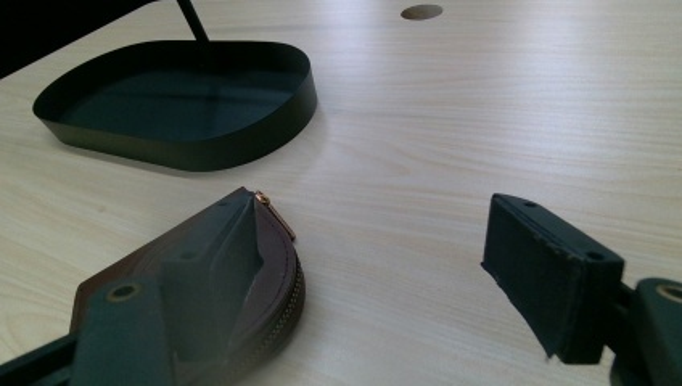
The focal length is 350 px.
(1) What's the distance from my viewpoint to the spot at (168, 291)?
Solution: Depth: 0.067 m.
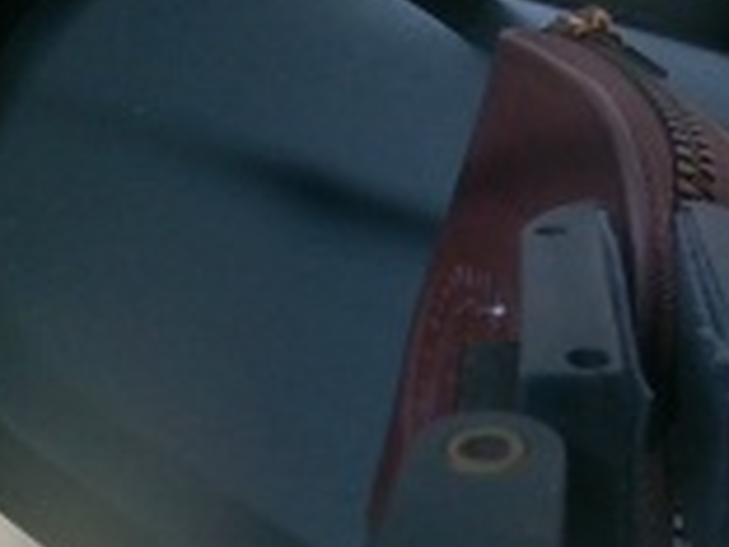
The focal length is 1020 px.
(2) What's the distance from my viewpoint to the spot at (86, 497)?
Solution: Depth: 0.265 m.
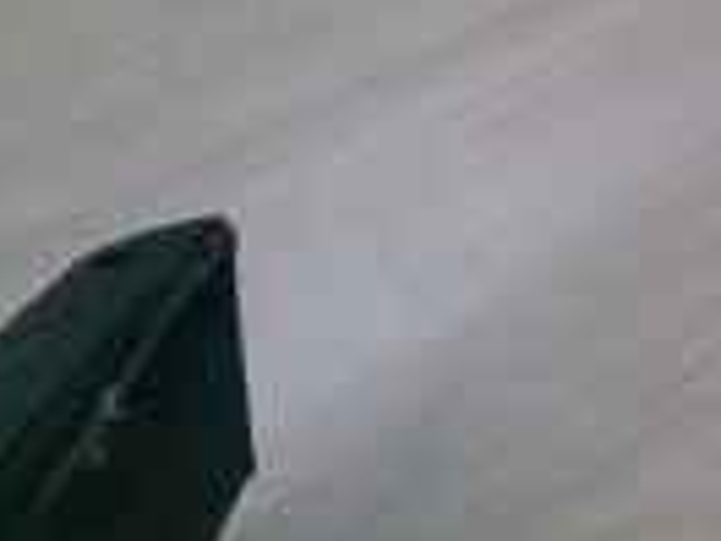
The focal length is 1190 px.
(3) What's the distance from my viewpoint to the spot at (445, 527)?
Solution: Depth: 0.141 m.
